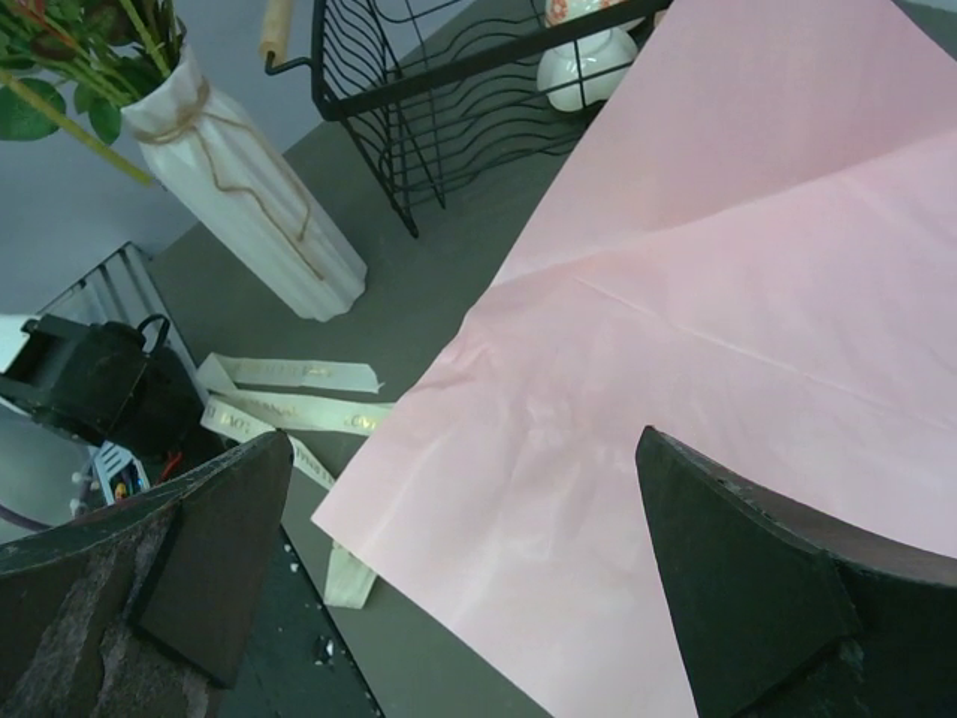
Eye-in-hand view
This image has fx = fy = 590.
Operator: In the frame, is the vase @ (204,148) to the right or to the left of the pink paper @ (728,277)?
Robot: Left
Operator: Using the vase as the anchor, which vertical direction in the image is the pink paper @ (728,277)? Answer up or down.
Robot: Down
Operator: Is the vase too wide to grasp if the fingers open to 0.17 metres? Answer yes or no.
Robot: No
